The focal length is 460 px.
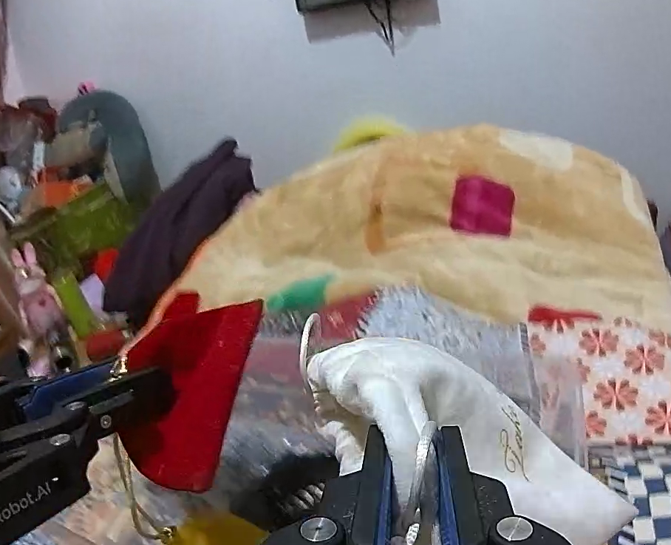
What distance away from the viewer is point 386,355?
0.128 m

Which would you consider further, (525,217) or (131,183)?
(131,183)

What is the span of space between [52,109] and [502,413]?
2.103m

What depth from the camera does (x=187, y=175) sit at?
93.1cm

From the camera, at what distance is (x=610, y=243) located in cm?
52.0

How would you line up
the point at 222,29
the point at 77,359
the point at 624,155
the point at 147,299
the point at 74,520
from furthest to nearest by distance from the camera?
the point at 222,29, the point at 624,155, the point at 77,359, the point at 147,299, the point at 74,520

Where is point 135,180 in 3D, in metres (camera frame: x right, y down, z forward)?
(-0.766, -0.361, 1.606)

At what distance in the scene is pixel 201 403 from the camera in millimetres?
153

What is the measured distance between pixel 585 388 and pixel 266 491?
0.283 metres

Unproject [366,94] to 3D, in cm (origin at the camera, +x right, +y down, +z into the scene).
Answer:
(8.2, -55.8, 135.4)

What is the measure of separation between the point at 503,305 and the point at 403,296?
11.1cm

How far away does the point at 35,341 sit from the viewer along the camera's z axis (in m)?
0.990

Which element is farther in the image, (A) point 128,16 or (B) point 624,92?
(A) point 128,16

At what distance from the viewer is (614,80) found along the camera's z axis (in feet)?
3.536

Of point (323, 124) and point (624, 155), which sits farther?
point (323, 124)

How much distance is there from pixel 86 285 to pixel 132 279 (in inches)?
15.89

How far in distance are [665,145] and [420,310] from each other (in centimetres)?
123.5

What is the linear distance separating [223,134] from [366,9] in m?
0.658

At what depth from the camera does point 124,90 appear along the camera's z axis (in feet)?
5.159

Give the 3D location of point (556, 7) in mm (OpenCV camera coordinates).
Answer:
(581, -783, 1036)

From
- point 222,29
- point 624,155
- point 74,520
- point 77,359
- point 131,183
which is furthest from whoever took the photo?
point 131,183

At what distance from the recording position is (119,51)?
1.491m

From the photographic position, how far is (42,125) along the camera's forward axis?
5.158 feet
